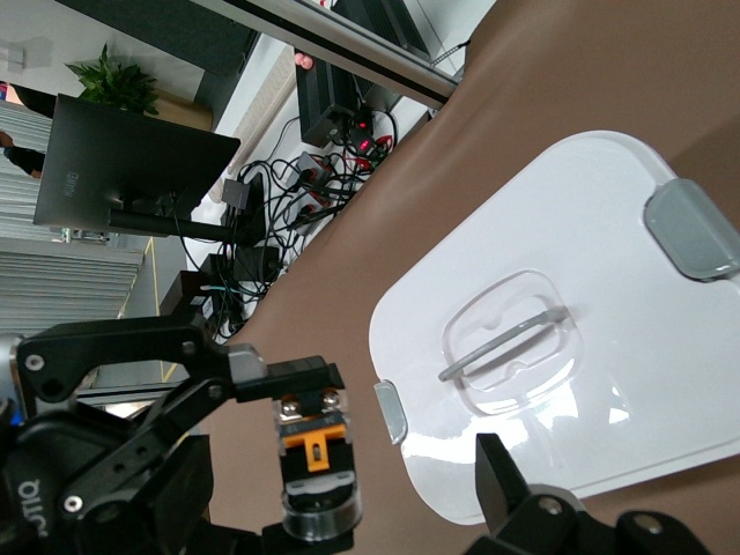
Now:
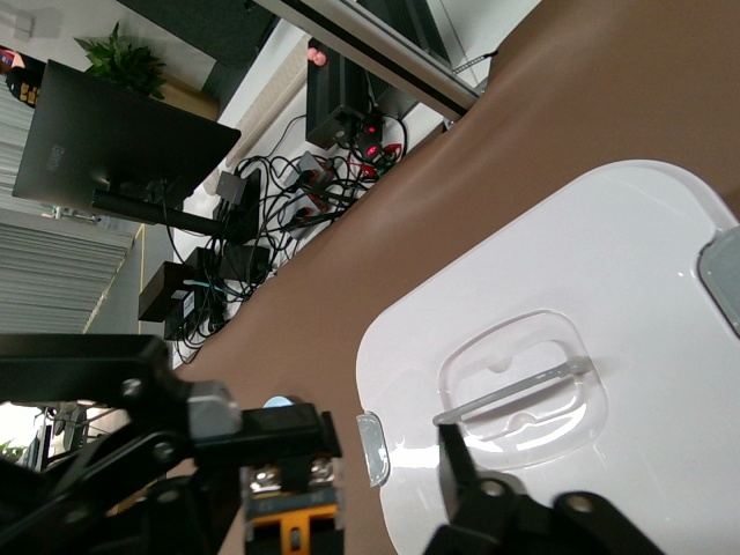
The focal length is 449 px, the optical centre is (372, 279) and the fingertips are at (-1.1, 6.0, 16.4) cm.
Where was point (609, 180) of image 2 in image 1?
[570, 151]
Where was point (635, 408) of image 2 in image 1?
[605, 344]
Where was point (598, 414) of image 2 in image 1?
[576, 353]
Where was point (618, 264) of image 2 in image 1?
[581, 223]
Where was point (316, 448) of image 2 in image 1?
[325, 384]
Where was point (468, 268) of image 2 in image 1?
[459, 241]
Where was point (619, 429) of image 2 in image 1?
[594, 363]
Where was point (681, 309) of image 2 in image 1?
[635, 255]
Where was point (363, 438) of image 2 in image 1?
[381, 404]
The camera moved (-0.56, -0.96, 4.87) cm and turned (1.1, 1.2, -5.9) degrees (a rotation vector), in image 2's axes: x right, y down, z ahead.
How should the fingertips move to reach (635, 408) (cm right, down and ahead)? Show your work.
In image 1: (605, 344)
Lens distortion: small
Without the rotation = (605, 344) rotated by (-1.1, -1.2, 5.9) degrees = (586, 375)
Shift in x = 586 - 635 = -49 px
Pixels from centre = 586 - 372 = 214 px
Depth = (focal length * move right - pixels from centre * move ahead) / shift = (449 * (-0.56) - 214 * 4.87) / (-49) = (-251.44 - 1042.18) / (-49) = -1293.62 / (-49) = 26.4 cm
Right of the camera: about 15.7 cm
Down from the camera: about 7.7 cm
Offset = (right, down, depth) - fingertips = (15.7, 7.7, 26.4) - (-1.1, 6.0, 16.4) = (16.8, 1.7, 10.0) cm
Between the fingers? no
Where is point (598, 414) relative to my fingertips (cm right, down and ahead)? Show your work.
In image 1: (576, 353)
Lens distortion: small
Without the rotation = (576, 353) rotated by (-1.1, -1.2, 5.9) degrees = (556, 381)
Shift in x = 556 - 598 = -42 px
Pixels from centre = 556 - 372 = 184 px
Depth = (focal length * move right - pixels from centre * move ahead) / shift = (449 * (-0.56) - 184 * 4.87) / (-42) = (-251.44 - 896.08) / (-42) = -1147.52 / (-42) = 27.3 cm
Right of the camera = (x - centre x) * depth / focal length = (598 - 372) * 27.3 / 449 = 13.7 cm
Down from the camera = (y - centre y) * depth / focal length = (414 - 279) * 27.3 / 449 = 8.2 cm
Offset = (right, down, depth) - fingertips = (13.7, 8.2, 27.3) - (-1.1, 6.0, 16.4) = (14.8, 2.2, 10.9) cm
Between the fingers? no
